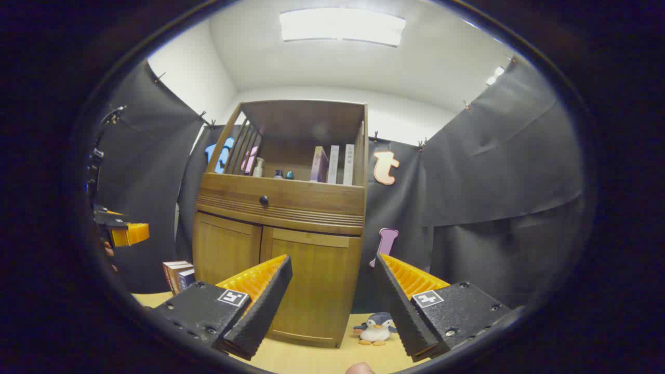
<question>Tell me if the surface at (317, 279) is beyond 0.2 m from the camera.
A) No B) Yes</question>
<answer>B</answer>
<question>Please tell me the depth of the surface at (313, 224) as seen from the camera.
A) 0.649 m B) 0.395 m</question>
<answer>B</answer>
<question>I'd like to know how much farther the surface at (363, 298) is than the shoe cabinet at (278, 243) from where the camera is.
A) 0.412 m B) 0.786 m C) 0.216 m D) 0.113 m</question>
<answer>A</answer>
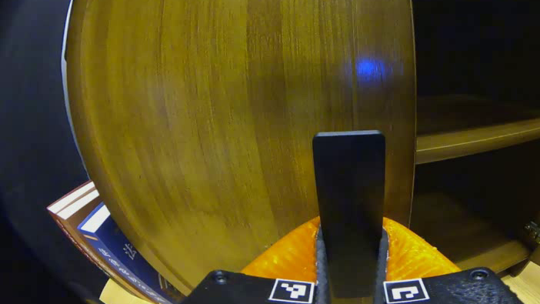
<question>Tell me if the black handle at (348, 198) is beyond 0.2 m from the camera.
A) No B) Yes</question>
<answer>A</answer>
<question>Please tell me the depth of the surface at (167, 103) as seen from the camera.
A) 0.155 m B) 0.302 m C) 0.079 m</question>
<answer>A</answer>
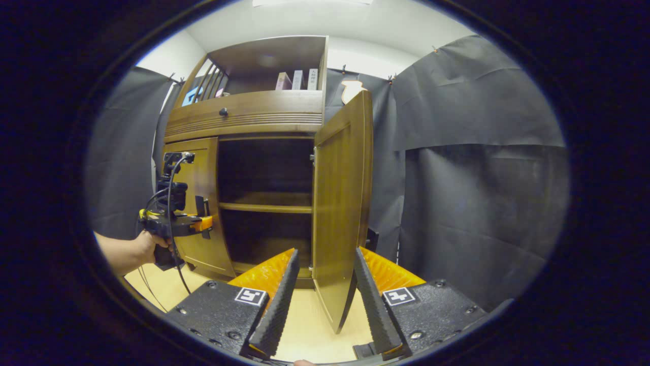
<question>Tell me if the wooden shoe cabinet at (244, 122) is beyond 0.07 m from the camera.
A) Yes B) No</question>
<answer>A</answer>
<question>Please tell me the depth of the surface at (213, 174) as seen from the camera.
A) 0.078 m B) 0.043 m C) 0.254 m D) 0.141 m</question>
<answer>D</answer>
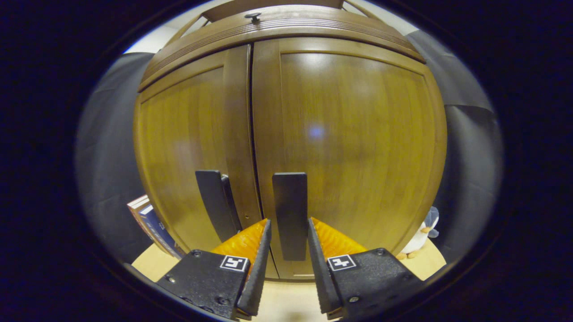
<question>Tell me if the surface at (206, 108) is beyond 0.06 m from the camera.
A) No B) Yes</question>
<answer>B</answer>
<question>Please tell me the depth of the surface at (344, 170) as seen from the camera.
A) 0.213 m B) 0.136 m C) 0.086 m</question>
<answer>B</answer>
